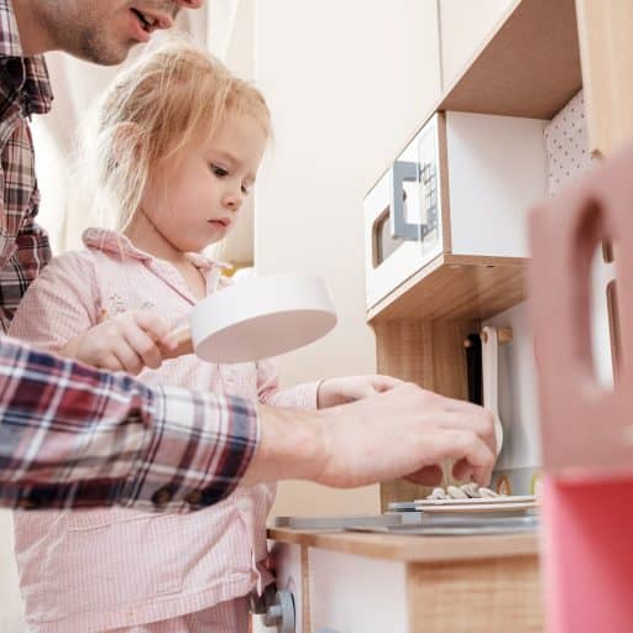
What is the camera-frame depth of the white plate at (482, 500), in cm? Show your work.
Edge pixels: (414, 502), (535, 498)
Actual size across the view ≈ 15.2 cm
Size in pixels = √((535 − 414)² + (502 − 498)²) = 121 px
Focal length ≈ 850 px
Distance = focal length × actual size / size in pixels = 850 × 15.2 / 121 = 106.8 cm
